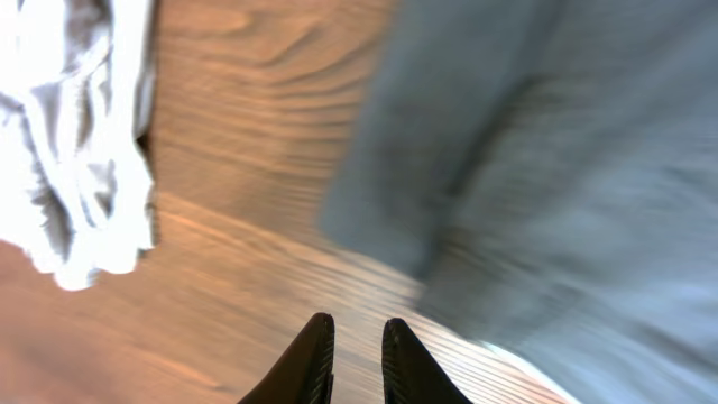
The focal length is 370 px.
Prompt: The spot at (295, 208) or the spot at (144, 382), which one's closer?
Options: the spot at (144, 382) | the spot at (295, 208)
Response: the spot at (295, 208)

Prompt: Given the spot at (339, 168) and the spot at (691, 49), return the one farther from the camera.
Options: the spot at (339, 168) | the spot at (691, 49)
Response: the spot at (339, 168)

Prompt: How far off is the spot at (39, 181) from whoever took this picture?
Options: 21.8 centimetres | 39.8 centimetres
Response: 21.8 centimetres

